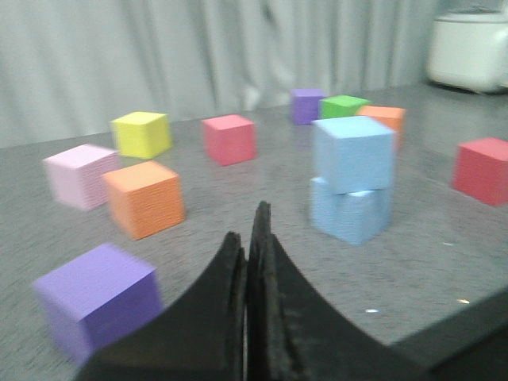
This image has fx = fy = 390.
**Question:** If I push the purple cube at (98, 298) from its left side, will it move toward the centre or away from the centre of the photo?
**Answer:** toward the centre

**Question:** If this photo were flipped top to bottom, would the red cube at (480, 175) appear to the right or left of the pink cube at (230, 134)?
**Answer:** right

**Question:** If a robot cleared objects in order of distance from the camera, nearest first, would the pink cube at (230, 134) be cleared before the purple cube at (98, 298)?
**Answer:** no

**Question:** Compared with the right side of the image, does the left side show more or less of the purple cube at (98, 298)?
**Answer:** more

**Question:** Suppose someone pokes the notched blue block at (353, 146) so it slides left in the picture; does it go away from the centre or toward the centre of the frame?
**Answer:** toward the centre

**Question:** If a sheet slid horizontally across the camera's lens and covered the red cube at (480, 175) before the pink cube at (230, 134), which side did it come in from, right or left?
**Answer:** right

